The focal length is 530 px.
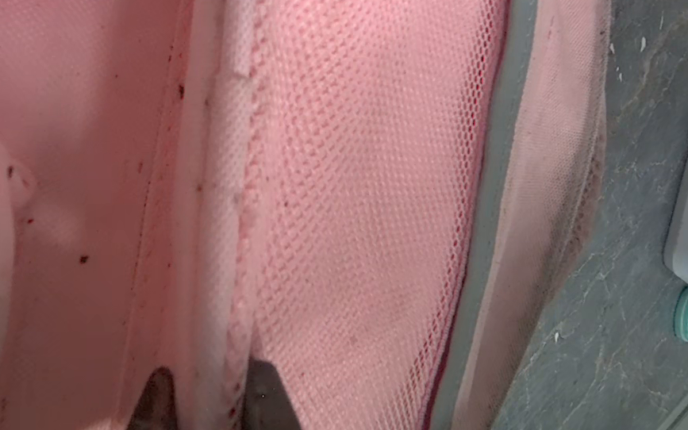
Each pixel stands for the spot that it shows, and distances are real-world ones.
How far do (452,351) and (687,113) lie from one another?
45.4cm

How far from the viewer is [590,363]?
1.519 ft

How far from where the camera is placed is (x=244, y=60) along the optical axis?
3.08 inches

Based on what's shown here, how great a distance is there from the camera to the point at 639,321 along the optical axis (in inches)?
20.45

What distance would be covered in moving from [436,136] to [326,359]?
0.177 ft

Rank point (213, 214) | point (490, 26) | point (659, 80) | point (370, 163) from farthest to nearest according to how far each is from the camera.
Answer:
point (659, 80)
point (490, 26)
point (370, 163)
point (213, 214)

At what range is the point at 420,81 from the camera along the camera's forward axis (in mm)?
120

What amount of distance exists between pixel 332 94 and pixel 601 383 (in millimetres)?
448

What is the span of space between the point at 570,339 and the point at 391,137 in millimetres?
359

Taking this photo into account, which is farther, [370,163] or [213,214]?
[370,163]

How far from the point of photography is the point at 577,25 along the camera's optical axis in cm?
16.1

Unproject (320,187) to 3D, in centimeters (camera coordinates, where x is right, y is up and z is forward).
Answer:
(-0.5, 0.5, 10.1)

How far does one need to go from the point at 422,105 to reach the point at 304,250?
0.04 m

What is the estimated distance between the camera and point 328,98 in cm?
9.5

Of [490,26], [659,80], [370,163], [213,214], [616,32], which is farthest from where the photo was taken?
[659,80]

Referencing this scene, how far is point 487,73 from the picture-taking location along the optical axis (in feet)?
0.48

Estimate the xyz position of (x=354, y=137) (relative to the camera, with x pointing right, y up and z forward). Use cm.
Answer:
(0.1, 1.4, 10.4)

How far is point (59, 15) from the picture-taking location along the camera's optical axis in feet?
0.26

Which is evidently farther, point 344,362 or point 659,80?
point 659,80

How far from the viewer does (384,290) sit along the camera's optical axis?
0.13m

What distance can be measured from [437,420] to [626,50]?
13.85 inches

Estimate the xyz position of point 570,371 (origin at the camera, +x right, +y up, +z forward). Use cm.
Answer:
(14.6, -9.4, 44.1)
